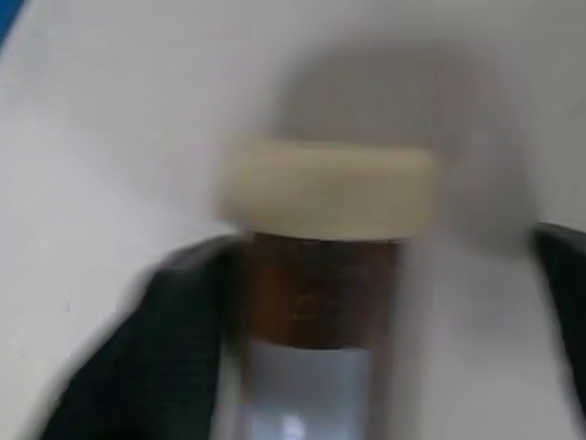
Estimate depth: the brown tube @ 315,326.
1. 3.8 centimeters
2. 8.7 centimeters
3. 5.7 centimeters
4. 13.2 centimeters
2.
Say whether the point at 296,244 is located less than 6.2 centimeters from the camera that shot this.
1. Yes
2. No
2.
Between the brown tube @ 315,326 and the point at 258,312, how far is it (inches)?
0.4 inches
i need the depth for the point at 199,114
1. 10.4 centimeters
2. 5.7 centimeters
1.
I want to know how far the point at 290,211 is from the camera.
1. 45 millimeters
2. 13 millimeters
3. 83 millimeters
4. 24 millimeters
3.
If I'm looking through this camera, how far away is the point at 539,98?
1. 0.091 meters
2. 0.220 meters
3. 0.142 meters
1.
